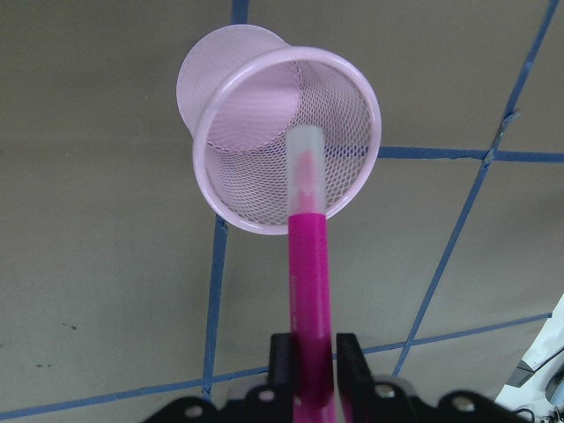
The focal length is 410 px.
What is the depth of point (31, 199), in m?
0.257
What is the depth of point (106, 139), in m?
0.253
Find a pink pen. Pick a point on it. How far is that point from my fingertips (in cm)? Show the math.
Where the fingertips would meet: at (313, 359), depth ≈ 16.0 cm
Pink pen: at (310, 293), depth ≈ 15.2 cm
Forward = object depth - fingertip depth = 15.2 - 16.0 = -0.8 cm
Right of the fingertips ≈ -0.2 cm
Down from the fingertips ≈ -2.7 cm
Distance = √(forward² + right² + down²) = √((-0.8)² + (-0.2)² + (-2.7)²) = 2.8 cm
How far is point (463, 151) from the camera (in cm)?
35.6
